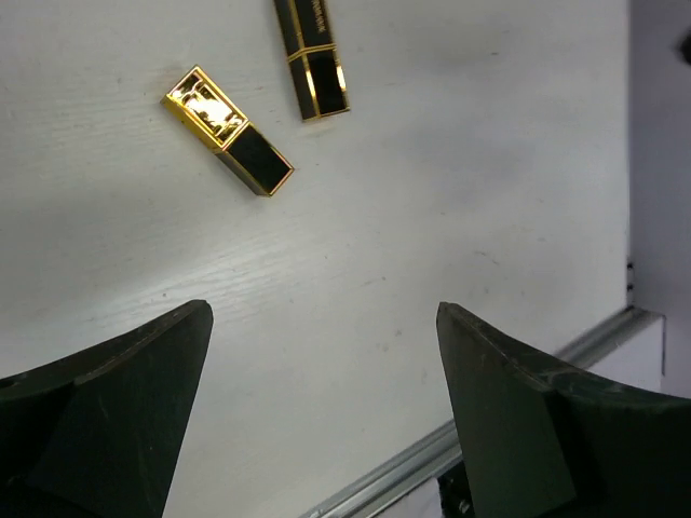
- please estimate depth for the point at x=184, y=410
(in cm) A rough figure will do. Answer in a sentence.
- The point at x=184, y=410 has a depth from the camera of 13 centimeters.
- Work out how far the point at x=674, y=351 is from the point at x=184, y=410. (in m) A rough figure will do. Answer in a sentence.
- Between the point at x=674, y=351 and the point at x=184, y=410, the distance is 0.65 meters.
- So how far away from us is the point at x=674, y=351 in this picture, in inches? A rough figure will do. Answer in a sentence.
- The point at x=674, y=351 has a depth from the camera of 22 inches.
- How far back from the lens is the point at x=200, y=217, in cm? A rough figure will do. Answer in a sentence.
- The z-distance from the camera to the point at x=200, y=217 is 24 centimeters.
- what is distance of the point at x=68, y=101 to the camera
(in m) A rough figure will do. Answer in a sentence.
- The range from the camera to the point at x=68, y=101 is 0.20 meters.
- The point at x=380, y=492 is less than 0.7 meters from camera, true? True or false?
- true
